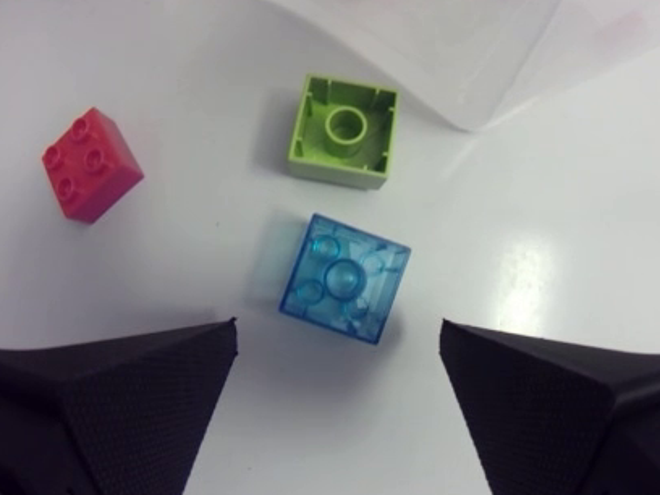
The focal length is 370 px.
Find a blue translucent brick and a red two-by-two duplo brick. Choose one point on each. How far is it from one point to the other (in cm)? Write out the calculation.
Blue translucent brick: at (348, 269), depth ~ 11.0 cm
Red two-by-two duplo brick: at (89, 162), depth ~ 10.8 cm
Offset across the image ~ 10.0 cm
Depth offset = 11.0 - 10.8 = 0.2 cm
Straight-line distance = sqrt(offset across the image**2 + depth offset**2) = sqrt(10.0**2 + 0.2**2) = 10.0 cm
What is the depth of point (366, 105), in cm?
12.2
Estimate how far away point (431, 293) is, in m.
0.132
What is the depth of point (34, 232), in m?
0.124
